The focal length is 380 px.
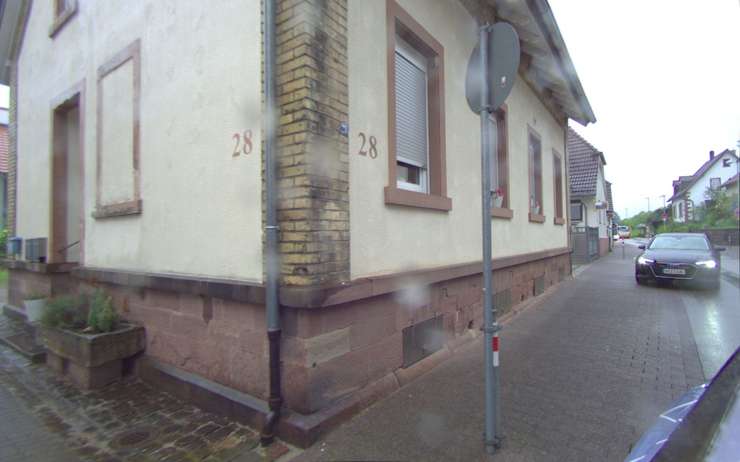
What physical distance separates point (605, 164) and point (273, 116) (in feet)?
97.9

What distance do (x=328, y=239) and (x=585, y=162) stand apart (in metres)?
25.2

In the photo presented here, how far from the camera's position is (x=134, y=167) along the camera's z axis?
4.70m

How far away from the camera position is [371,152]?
3.58 meters

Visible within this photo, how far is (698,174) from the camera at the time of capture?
5426 cm

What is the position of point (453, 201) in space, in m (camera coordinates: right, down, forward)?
(1.13, -0.30, 4.89)

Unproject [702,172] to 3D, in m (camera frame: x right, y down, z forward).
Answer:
(47.76, -7.39, 54.11)

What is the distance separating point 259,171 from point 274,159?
28 cm

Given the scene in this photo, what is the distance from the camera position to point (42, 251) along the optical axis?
6.69m

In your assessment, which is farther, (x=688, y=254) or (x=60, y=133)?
(x=688, y=254)

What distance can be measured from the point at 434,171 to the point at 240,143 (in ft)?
8.05

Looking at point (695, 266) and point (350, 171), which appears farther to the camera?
point (695, 266)

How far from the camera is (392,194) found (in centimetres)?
374

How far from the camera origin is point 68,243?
6.70 m

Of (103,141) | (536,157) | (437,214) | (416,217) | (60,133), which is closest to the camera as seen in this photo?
(416,217)

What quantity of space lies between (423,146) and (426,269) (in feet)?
4.99

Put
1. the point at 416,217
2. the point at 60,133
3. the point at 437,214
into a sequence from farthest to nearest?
1. the point at 60,133
2. the point at 437,214
3. the point at 416,217

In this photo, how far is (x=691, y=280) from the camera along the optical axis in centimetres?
977

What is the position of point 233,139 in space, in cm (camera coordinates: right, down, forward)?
(-119, -76, 346)

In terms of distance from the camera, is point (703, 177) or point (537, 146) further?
point (703, 177)

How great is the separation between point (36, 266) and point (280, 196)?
652 centimetres

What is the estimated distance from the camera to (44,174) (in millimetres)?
6922

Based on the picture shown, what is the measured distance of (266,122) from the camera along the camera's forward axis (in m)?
3.01
